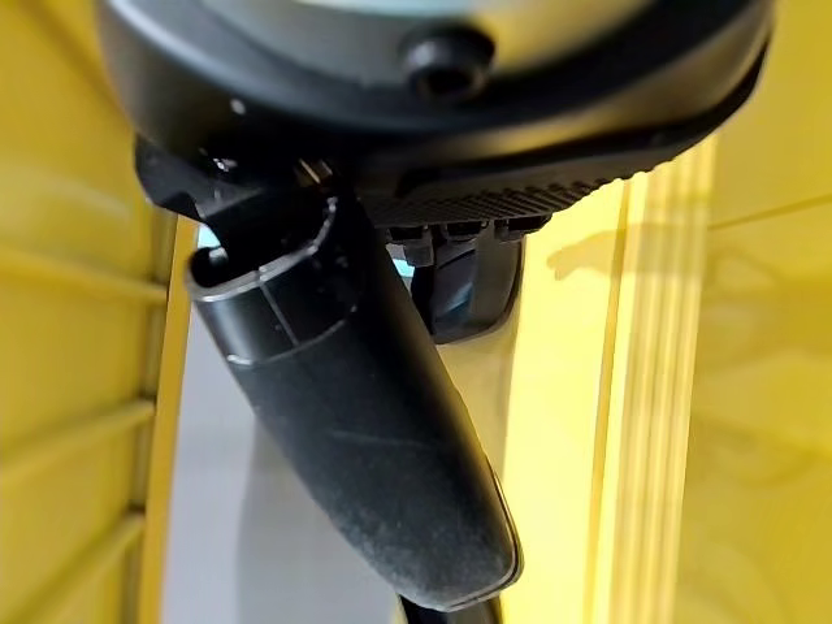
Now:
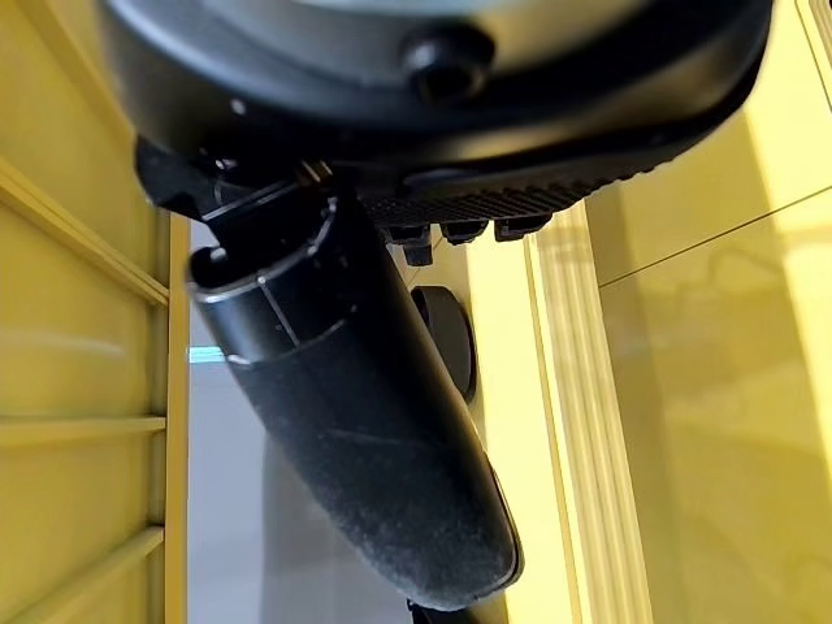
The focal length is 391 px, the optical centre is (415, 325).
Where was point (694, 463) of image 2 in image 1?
[717, 446]
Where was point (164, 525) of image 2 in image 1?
[155, 399]
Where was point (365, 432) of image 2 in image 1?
on the gripper
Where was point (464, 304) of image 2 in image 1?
hidden
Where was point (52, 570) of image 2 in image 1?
[27, 417]
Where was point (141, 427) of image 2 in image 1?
[140, 293]
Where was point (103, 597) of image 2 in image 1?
[82, 455]
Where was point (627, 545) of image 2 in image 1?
[664, 511]
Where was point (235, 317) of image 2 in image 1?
on the gripper
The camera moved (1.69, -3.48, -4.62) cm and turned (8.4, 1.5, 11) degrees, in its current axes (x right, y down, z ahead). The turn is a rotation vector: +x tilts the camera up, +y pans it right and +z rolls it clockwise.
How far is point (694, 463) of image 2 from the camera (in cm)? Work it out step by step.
Same point in image 1: (717, 446)
Lens distortion: small
Without the rotation = (717, 446) rotated by (-8.4, -1.5, -11) degrees = (738, 446)
Parallax in x = 738 − 694 = 44 px
Pixels from centre = 738 − 415 = 323 px
Depth = (focal length × move right − pixels from centre × move ahead) ÷ parallax = (391 × 1.69 − 323 × (-4.62)) ÷ 44 = (660.79 − (-1492.26)) ÷ 44 = 2153.05 ÷ 44 = 48.9 cm
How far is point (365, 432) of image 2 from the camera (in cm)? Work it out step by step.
Same point in image 1: it moves with the camera, so can't triangulate
Depth ≈ 6.3 cm
